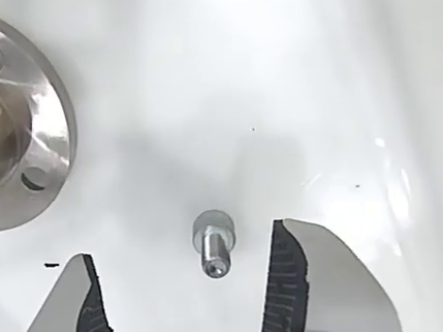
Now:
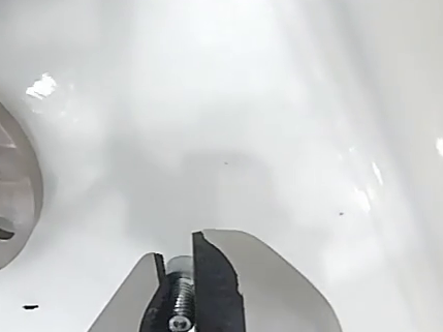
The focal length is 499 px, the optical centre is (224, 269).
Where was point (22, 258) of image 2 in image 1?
[50, 212]
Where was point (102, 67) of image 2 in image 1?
[146, 29]
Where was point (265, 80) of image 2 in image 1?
[299, 52]
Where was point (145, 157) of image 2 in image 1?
[177, 121]
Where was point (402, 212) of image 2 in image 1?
[416, 191]
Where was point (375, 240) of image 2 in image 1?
[388, 217]
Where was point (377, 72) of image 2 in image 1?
[403, 52]
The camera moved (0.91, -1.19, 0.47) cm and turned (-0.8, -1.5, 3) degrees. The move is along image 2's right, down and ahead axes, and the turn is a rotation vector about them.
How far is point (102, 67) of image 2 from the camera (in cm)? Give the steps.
Same point in image 1: (146, 29)
Lens distortion: small
Corrected for the turn = (146, 29) rotated by (0.8, 1.5, -3) degrees = (146, 25)
Parallax in x = 146 − 102 = 44 px
Pixels from centre = 146 − 224 = -78 px
Depth = (focal length × move right − pixels from centre × move ahead) / parallax = (499 × 0.91 − (-78) × 0.47) / 44 = (454.09 − (-36.66)) / 44 = 490.75 / 44 = 11.2 cm
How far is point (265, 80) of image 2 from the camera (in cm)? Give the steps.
Same point in image 1: (299, 52)
Lens distortion: small
Corrected for the turn = (299, 52) rotated by (0.8, 1.5, -3) degrees = (301, 39)
Parallax in y = 39 − 80 = -41 px
Pixels from centre = 39 − 269 = -230 px
Depth = (focal length × move down − pixels from centre × move ahead) / parallax = (499 × (-1.19) − (-230) × 0.47) / (-41) = (-593.81 − (-108.1)) / (-41) = -485.71 / (-41) = 11.8 cm
